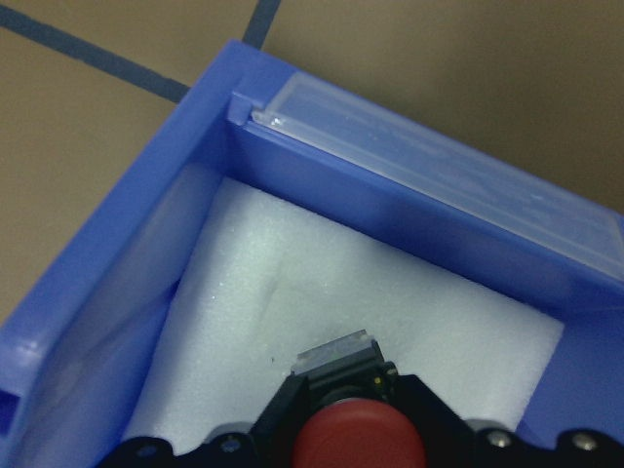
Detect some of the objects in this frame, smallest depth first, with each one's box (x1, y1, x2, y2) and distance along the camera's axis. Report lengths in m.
blue plastic bin: [0, 42, 624, 468]; 0.110 m
white foam sheet: [125, 179, 563, 453]; 0.202 m

